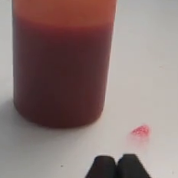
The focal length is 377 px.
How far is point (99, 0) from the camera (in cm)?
22.8
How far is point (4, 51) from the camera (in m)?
0.37
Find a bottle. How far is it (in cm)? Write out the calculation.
Pixel: (66, 30)
Opposite edges: (13, 28), (113, 28)
Span in the image = 113 - 13 = 100 px
Physical span ≈ 6.4 cm
Distance = focal length × physical span / span in the image = 377 × 6.4 / 100 = 24.1 cm
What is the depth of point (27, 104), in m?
0.26
